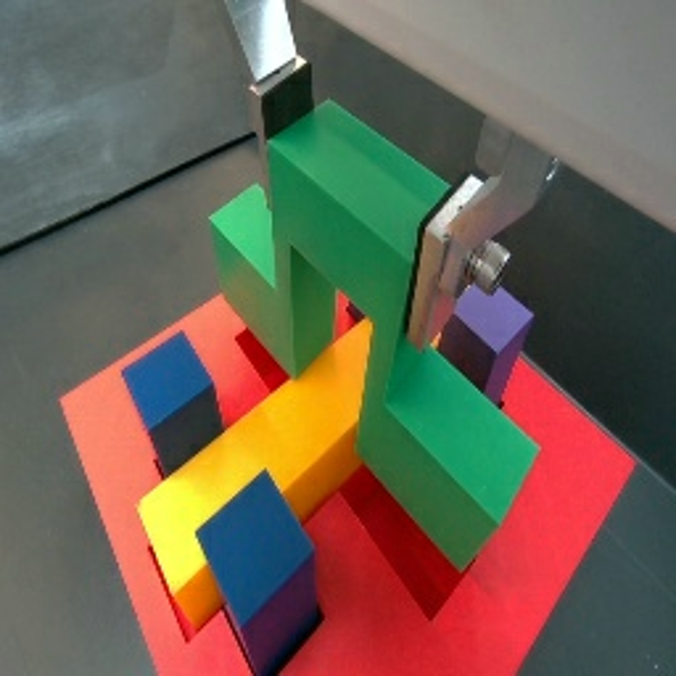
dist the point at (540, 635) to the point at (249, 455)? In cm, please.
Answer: Around 17.8 cm.
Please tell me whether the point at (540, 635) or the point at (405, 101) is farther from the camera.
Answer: The more distant is the point at (405, 101).
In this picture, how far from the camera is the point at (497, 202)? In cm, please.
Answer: Looks like 9.1 cm.
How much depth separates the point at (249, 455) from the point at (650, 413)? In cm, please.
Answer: 8.3 cm.
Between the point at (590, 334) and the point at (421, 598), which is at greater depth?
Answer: The point at (590, 334) is further away.
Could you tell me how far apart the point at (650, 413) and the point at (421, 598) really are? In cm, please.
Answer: Just about 18.2 cm.
